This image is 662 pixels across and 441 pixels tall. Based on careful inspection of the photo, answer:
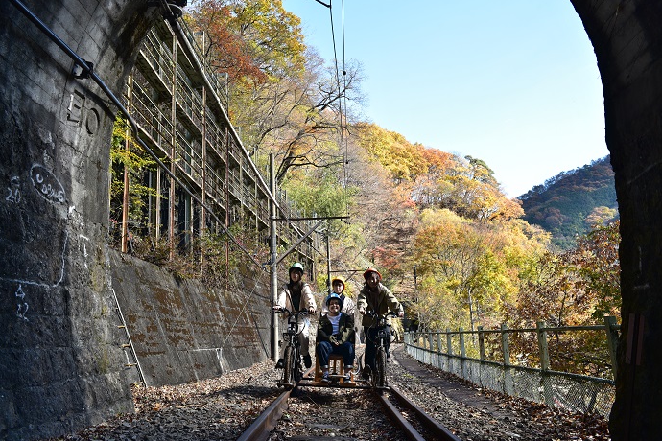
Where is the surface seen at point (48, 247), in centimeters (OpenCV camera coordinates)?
(-285, 28, 606)

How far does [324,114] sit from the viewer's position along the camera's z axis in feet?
135

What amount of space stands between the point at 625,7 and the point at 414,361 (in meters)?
23.6

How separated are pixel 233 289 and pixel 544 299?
1021 centimetres

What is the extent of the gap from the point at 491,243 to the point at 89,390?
47.2m

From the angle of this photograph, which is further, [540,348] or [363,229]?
[363,229]

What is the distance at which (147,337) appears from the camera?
10942mm

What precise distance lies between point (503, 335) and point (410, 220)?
5191 centimetres

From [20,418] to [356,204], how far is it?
158 feet

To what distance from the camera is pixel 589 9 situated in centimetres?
467

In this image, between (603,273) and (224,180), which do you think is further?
(224,180)

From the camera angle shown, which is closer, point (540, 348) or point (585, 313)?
point (540, 348)

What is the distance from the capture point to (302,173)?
4946 cm

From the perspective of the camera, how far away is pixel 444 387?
12.7 meters

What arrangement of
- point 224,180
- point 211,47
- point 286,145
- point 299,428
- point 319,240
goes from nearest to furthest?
point 299,428 → point 224,180 → point 211,47 → point 286,145 → point 319,240

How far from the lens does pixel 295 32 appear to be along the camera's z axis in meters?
37.8

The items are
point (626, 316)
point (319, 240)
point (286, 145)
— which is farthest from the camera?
point (319, 240)

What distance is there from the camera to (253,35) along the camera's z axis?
36.8 m

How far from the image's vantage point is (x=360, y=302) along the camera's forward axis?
9.33m

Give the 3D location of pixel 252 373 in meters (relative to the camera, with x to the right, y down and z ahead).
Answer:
(-2.05, 4.01, 15.74)

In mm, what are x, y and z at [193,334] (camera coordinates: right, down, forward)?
(-3163, 2612, 13810)

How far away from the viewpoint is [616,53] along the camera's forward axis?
4.44 meters

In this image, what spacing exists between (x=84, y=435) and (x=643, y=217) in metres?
5.15
